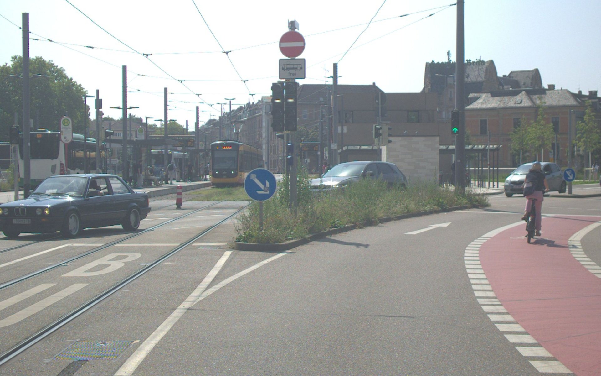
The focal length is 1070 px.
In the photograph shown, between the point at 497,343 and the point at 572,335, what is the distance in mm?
993

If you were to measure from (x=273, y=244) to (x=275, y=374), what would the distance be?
36.9ft

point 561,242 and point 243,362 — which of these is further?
point 561,242

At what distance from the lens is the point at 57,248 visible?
18817 millimetres

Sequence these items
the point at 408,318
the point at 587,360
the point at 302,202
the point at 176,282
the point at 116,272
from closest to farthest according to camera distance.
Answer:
the point at 587,360
the point at 408,318
the point at 176,282
the point at 116,272
the point at 302,202

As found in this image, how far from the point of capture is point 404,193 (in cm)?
3219

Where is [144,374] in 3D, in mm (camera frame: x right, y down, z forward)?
(-1072, 1313, 7451)

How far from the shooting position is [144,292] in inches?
491

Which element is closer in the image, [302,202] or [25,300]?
[25,300]

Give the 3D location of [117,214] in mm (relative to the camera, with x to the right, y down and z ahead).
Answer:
(-4027, 658, 23821)

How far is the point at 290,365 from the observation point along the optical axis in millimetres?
8092

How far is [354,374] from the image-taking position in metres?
7.86

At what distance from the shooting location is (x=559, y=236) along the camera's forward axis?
76.6 ft

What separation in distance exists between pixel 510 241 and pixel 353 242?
130 inches

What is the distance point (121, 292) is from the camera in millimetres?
12414

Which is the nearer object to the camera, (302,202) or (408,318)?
(408,318)

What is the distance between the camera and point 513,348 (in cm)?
895

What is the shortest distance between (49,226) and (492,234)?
950 centimetres

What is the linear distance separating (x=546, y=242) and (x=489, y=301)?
9.86 meters

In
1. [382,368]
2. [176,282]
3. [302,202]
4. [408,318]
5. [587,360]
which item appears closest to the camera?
[382,368]

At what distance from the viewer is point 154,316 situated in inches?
415

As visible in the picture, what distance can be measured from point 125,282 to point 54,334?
12.9ft

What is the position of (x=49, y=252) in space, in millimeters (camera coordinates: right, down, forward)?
(-4195, 1139, 18076)
